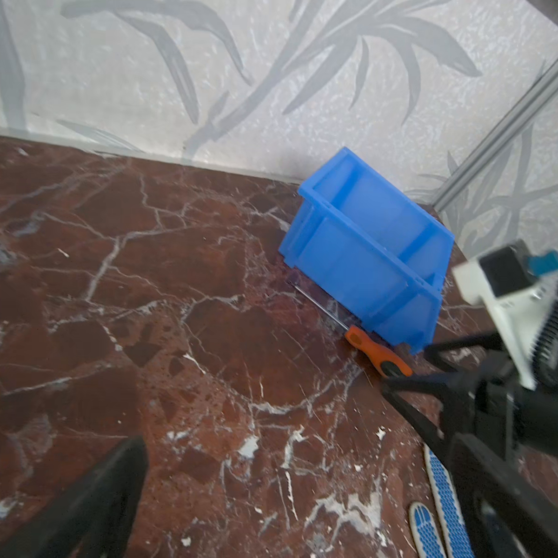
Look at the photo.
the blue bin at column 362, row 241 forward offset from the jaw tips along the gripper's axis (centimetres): 27.7
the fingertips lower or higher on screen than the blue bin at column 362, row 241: lower
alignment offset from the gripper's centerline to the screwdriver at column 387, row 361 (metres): right: 0.115 and down: 0.173
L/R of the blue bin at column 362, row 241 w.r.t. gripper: right
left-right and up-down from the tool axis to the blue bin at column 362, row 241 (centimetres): right: 7.9 and down: 3.9
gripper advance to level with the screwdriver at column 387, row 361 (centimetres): 23.9
